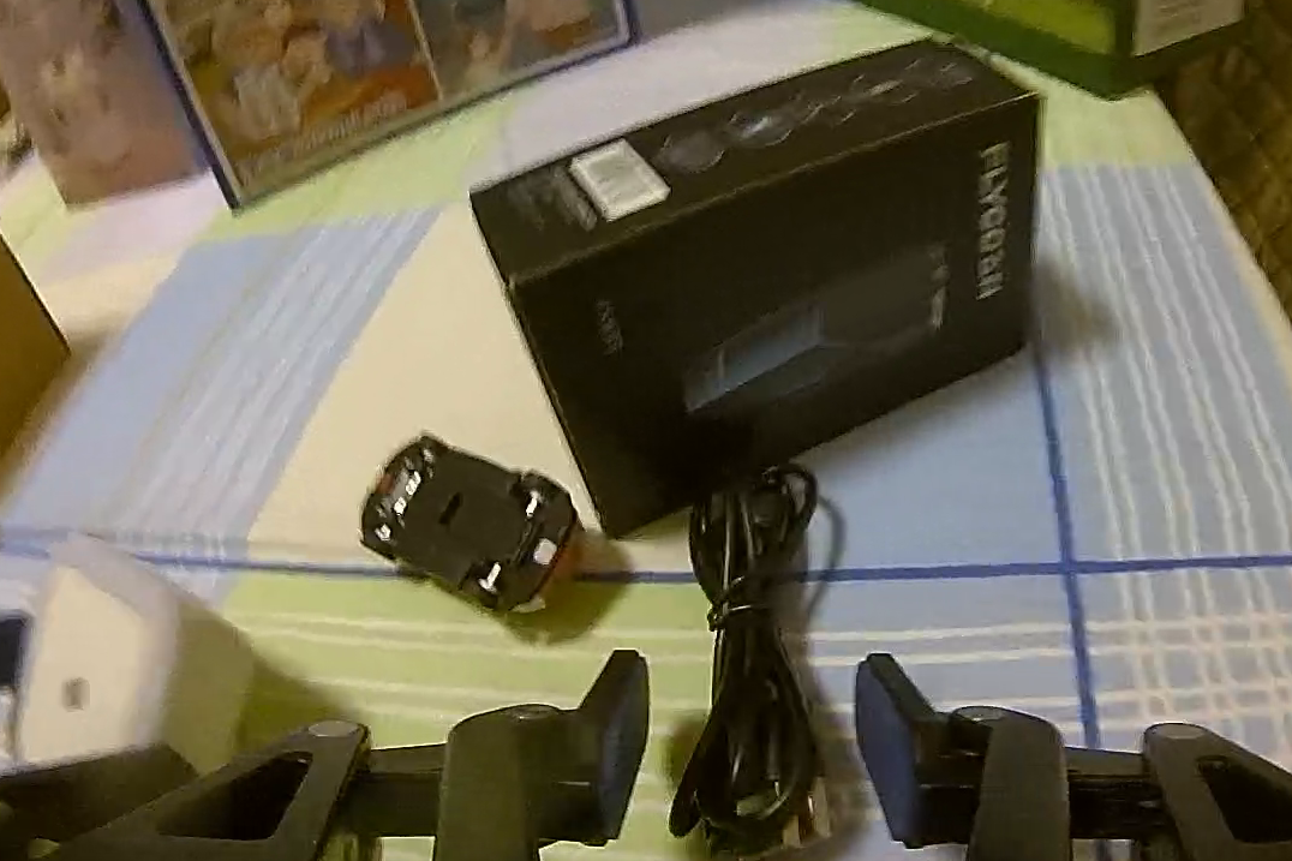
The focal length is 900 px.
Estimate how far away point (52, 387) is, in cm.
30.7
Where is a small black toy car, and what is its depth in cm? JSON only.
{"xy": [476, 531], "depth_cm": 20.0}
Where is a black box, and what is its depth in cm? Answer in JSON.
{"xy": [776, 267], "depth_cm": 18.5}
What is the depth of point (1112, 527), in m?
0.201
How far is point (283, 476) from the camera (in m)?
0.248
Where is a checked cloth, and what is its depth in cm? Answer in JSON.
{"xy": [1172, 351], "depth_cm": 23.6}
